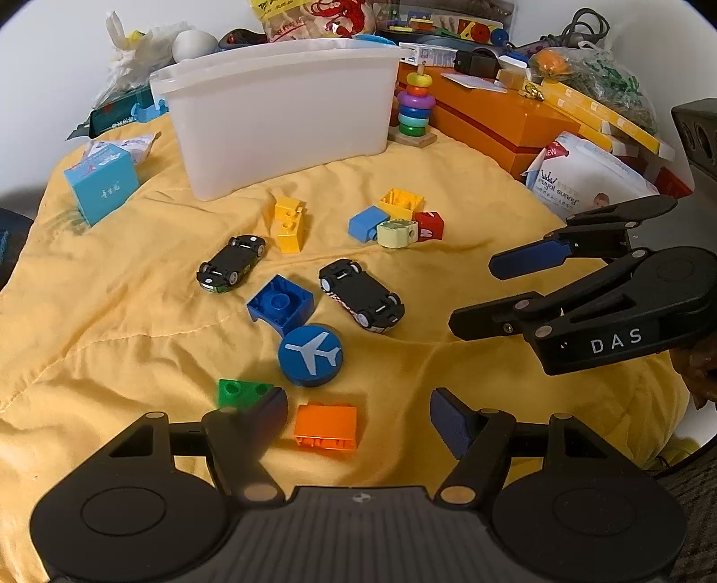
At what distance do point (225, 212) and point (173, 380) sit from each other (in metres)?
0.168

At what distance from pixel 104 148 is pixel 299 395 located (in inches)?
15.89

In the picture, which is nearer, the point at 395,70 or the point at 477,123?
the point at 395,70

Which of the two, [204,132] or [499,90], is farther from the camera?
[499,90]

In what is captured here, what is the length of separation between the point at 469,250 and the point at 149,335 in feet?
0.811

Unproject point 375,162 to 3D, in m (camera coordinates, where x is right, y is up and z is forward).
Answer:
(0.020, 0.177, 0.347)

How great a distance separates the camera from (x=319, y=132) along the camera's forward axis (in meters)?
0.301

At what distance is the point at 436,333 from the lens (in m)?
0.207

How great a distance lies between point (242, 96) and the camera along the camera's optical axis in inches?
8.97

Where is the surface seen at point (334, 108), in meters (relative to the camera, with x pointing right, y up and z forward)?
(-0.024, 0.211, 0.287)

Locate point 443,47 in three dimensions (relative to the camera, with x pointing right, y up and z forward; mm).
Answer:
(143, 456, 410)

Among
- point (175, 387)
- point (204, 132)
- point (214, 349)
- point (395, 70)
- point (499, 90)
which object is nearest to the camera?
point (175, 387)

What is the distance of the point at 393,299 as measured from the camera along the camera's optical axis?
0.686 ft

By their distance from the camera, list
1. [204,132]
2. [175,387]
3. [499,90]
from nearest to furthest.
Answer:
[175,387]
[204,132]
[499,90]

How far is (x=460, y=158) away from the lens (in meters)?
0.356

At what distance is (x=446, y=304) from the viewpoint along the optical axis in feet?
0.729

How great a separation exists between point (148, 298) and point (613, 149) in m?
0.536

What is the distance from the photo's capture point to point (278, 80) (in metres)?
0.231

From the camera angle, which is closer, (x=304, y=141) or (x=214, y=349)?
(x=214, y=349)

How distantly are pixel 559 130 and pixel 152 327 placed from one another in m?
0.476

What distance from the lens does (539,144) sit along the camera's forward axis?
32.3 centimetres

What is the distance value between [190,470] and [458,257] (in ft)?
0.766

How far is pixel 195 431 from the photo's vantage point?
0.086m
